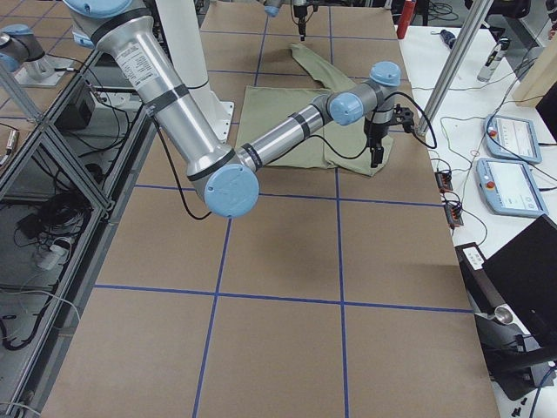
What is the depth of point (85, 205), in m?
2.048
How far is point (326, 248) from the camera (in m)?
1.117
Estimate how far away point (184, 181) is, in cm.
128.8
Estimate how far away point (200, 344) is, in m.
0.937
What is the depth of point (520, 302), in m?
0.917
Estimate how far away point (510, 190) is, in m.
1.364
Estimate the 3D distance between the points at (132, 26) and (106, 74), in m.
3.170
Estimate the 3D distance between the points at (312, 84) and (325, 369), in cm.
131.5
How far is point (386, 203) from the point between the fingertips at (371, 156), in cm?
24.8
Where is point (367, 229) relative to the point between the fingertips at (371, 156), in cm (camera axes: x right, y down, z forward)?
1.5, 24.9, 9.4
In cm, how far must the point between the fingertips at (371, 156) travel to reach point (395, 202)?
26.8
